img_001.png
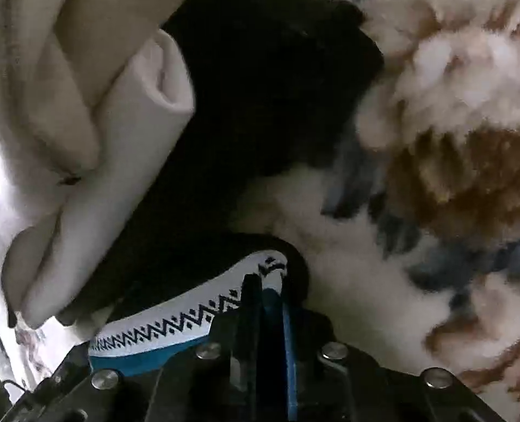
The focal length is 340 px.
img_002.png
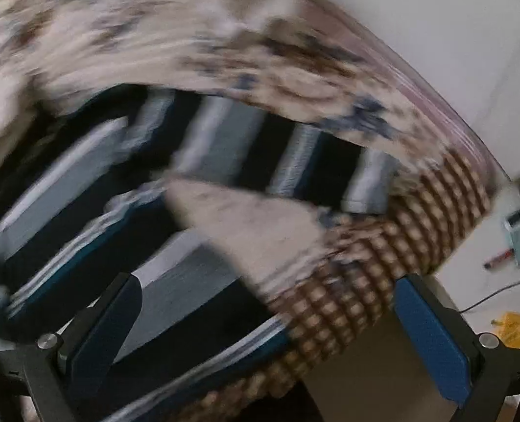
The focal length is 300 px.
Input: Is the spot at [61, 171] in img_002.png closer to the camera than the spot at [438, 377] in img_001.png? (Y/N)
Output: N
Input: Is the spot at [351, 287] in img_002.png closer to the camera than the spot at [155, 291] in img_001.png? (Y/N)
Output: N
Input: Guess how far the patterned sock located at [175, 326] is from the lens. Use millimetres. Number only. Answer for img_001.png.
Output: 118
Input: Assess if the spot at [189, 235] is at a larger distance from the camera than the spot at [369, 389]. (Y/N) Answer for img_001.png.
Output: Y
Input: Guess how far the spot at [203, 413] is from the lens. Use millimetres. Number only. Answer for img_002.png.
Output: 357
